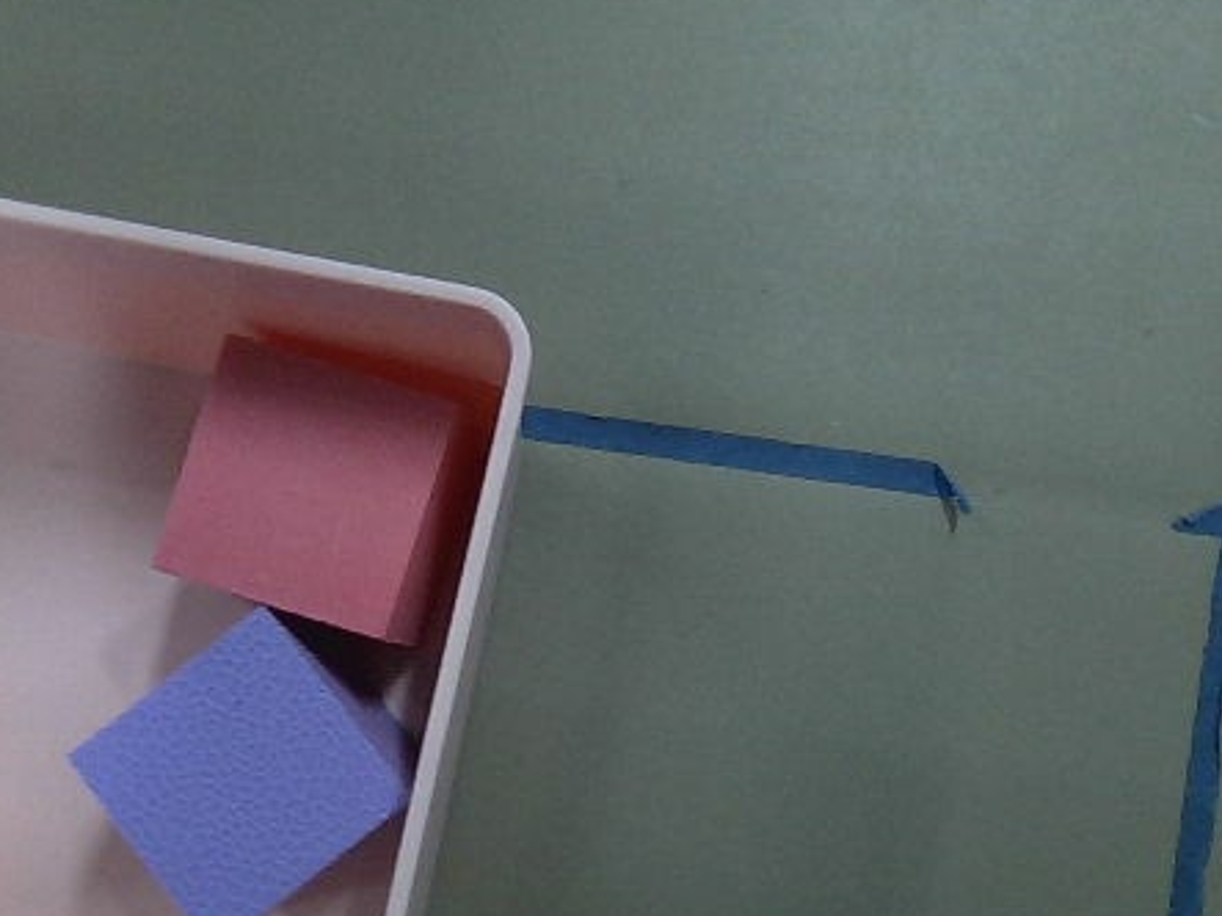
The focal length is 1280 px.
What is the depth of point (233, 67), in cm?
38.2
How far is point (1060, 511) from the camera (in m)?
0.373
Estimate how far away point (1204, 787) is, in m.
0.369
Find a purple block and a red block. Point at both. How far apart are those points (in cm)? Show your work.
Purple block: at (241, 779), depth: about 31.1 cm
Red block: at (310, 511), depth: about 31.5 cm
Gap across the image: about 6.8 cm
Depth gap = 31.5 - 31.1 = 0.4 cm
Distance = sqrt(gap across the image^2 + depth gap^2) = sqrt(6.8^2 + 0.4^2) = 6.8 cm
